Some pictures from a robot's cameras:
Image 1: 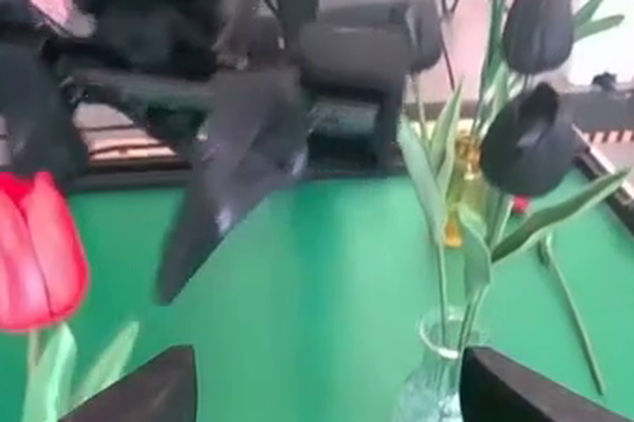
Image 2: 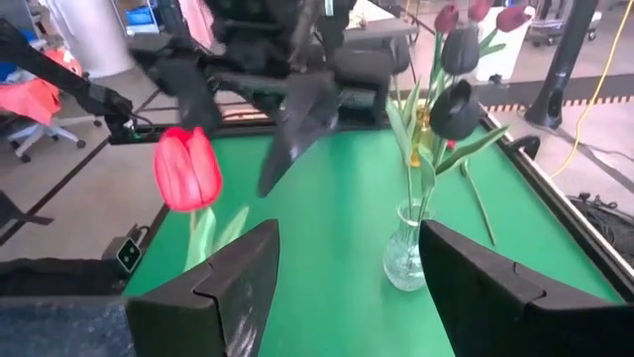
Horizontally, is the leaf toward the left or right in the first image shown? Right
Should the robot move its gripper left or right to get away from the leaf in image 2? Left
